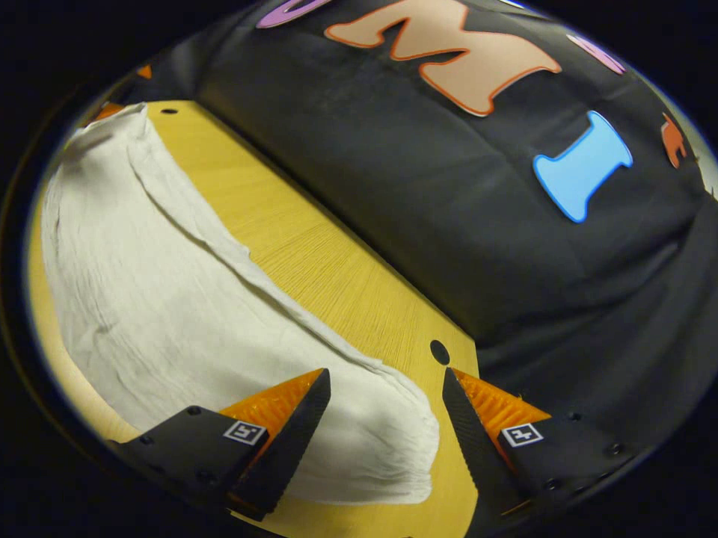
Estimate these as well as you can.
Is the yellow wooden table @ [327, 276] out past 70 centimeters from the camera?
no
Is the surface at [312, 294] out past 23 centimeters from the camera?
yes
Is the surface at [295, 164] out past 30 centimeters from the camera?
yes
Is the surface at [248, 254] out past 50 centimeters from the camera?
no
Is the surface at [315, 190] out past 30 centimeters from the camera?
yes
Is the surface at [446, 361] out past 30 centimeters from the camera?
yes
